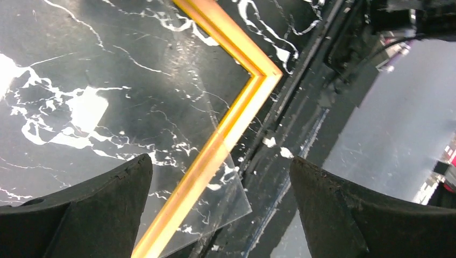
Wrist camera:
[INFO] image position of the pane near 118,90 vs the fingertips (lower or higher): higher
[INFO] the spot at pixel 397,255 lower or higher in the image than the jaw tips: lower
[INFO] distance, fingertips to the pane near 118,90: 12.2 centimeters
